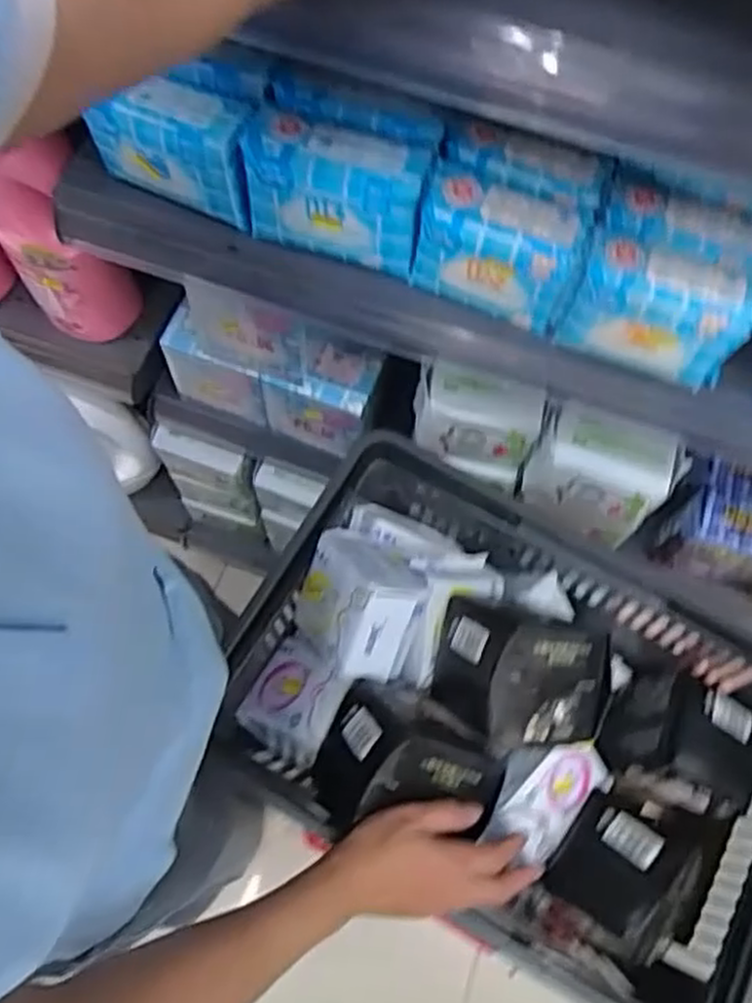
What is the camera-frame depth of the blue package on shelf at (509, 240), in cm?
54.0
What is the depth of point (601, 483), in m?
0.706
